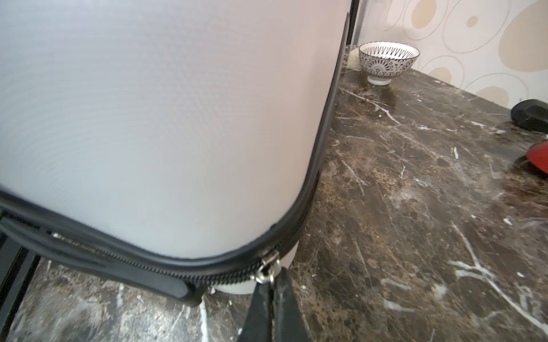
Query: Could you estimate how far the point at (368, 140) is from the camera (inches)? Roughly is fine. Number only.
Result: 12
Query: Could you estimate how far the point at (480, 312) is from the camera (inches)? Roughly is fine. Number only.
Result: 6
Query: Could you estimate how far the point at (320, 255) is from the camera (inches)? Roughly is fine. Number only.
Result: 7
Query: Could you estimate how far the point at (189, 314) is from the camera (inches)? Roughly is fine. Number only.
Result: 6
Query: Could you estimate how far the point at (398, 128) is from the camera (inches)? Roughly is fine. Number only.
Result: 13
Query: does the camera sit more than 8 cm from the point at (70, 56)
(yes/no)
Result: No
